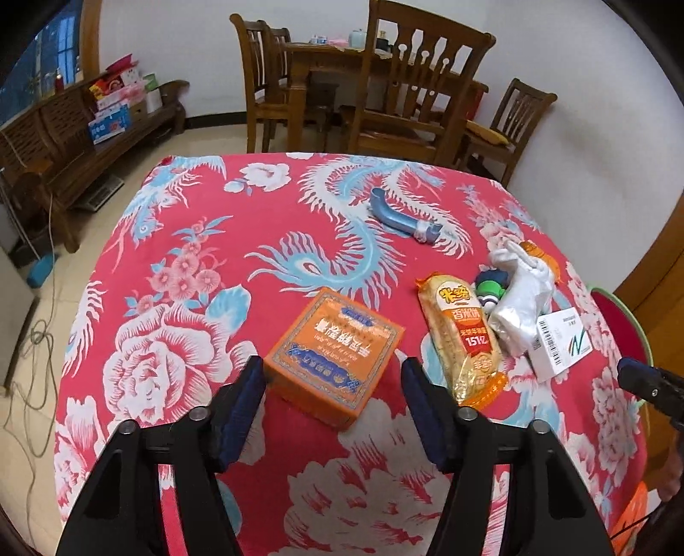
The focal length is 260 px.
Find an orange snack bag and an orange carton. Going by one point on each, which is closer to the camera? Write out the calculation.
Orange snack bag: pixel (464, 340), depth ≈ 14.4 cm
Orange carton: pixel (326, 365), depth ≈ 10.3 cm
Depths: 10.3 < 14.4
Closer to the camera: orange carton
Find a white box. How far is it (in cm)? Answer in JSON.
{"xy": [552, 350], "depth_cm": 14.5}
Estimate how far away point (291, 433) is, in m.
0.121
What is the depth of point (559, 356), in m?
0.143
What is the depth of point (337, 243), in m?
0.215
